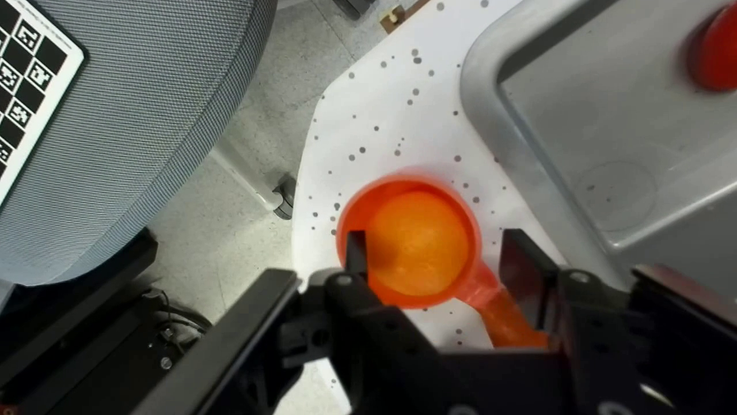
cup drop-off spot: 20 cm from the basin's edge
Q1. From this vantage point, how far off is the handle seen at column 509, row 322? A rough figure will do. Tell me briefly.
A1. 19 cm from the camera.

Q2. Quick one: how much further out is the orange mug seen at column 359, row 208 than the spot at column 567, row 272? A rough figure will do. Tell me briefly.
A2. Something like 5 cm.

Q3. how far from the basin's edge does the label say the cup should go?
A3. the label says it should go 20 cm from the basin's edge.

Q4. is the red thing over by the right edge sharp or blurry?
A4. a bit blurry

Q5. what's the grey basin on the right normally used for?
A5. washing things

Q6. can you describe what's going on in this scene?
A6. a black gripper is reaching around an orange-red cup with a handle on a white speckled surface. there's a grey basin with a red object in it on the right, and a grey fabric seat with a black and white patterned board on the left. a pale floor shows in between.

